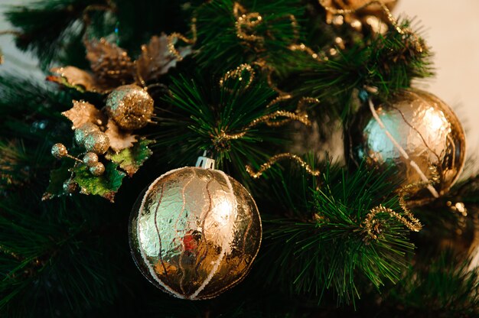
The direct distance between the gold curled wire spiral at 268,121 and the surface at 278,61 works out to 2.0 inches.
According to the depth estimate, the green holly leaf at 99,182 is 16.6 inches from the camera.
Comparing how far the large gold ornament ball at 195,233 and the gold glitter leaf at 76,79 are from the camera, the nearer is the large gold ornament ball.
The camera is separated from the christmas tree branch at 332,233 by 16.3 inches.
